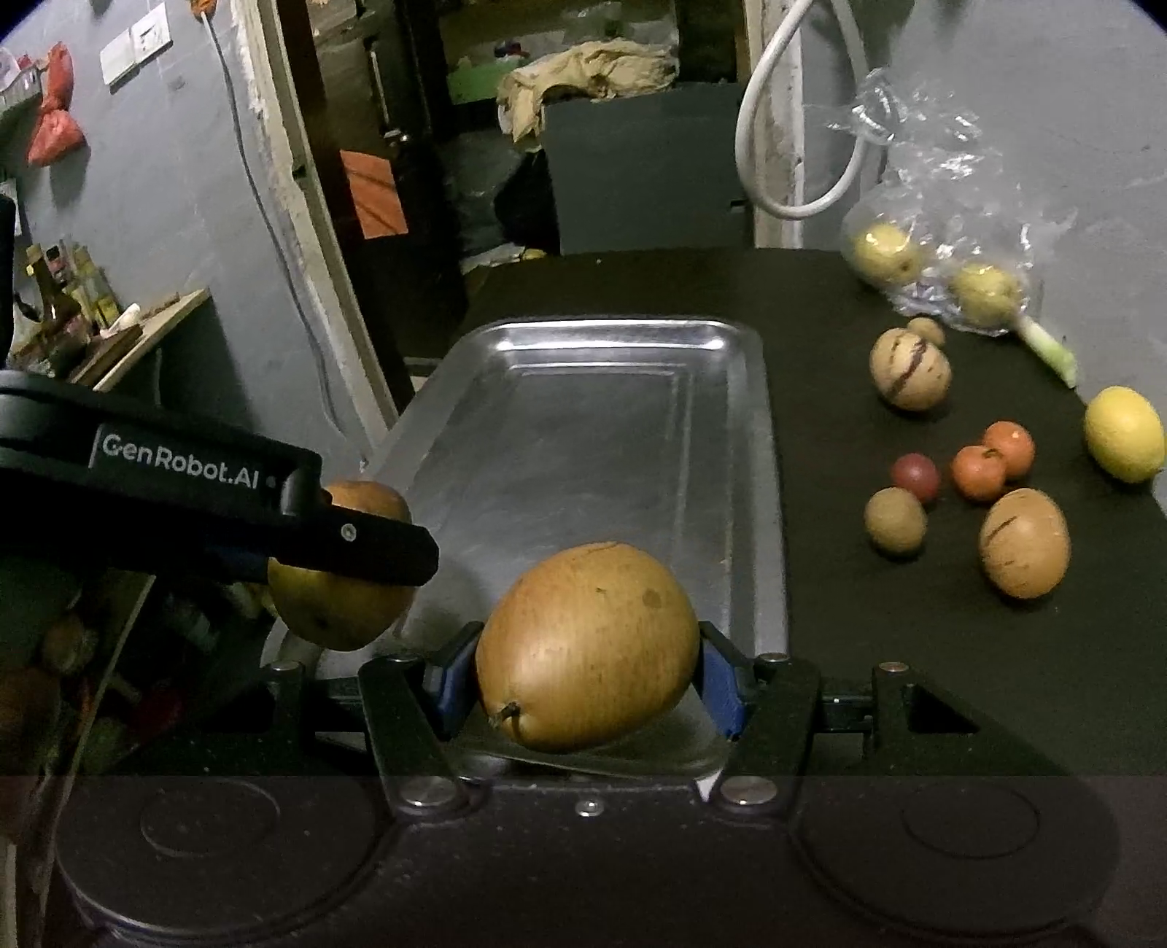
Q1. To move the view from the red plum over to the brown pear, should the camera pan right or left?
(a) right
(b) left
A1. b

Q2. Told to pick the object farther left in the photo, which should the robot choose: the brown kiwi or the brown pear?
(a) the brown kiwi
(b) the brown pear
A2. b

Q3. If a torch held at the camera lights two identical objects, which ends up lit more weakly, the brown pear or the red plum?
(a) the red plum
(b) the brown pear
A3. a

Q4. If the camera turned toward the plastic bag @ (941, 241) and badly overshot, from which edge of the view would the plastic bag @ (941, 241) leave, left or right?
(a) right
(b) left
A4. b

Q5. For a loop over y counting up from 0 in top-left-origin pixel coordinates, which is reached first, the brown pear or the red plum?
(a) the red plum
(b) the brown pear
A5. a

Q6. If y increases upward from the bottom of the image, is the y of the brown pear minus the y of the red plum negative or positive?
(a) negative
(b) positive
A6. a

